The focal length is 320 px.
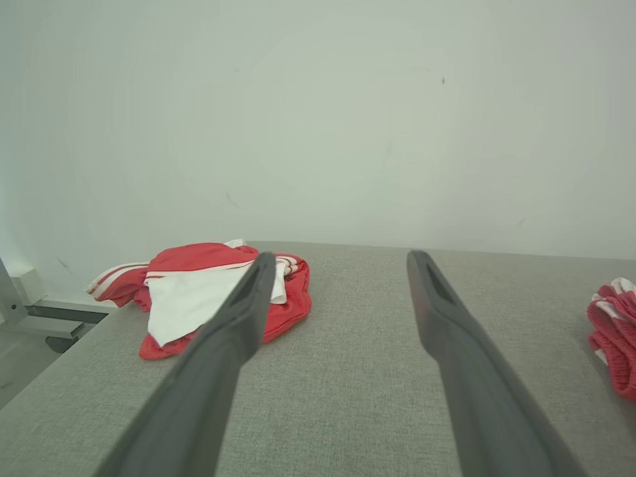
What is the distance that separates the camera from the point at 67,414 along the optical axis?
0.252 metres

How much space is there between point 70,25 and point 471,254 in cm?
82.3

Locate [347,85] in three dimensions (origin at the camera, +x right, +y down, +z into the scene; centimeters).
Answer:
(5.3, -26.6, 56.6)

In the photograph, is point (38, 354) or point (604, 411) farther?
point (38, 354)

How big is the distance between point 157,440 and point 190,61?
2.243ft

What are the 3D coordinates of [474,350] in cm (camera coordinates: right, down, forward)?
(3.6, 2.6, 7.1)

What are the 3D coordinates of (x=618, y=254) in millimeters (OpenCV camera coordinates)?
(590, 29, 577)

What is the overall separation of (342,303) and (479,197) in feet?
1.311

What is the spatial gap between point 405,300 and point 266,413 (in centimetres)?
18.3

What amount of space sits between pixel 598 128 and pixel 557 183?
107mm

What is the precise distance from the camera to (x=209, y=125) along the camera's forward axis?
0.635 meters

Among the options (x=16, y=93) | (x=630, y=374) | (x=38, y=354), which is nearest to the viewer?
(x=630, y=374)

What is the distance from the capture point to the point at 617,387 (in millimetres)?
217

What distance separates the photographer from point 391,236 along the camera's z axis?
645mm

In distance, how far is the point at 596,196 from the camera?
0.550 metres

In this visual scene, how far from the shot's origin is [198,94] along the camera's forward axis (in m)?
0.618

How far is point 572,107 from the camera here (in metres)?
0.512

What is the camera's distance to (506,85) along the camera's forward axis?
1.704 feet

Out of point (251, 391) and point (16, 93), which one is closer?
point (251, 391)

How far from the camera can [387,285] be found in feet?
1.225

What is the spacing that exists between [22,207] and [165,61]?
1.727 feet

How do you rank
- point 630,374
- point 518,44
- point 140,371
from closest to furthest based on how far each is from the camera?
point 630,374
point 140,371
point 518,44

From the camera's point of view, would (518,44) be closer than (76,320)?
Yes
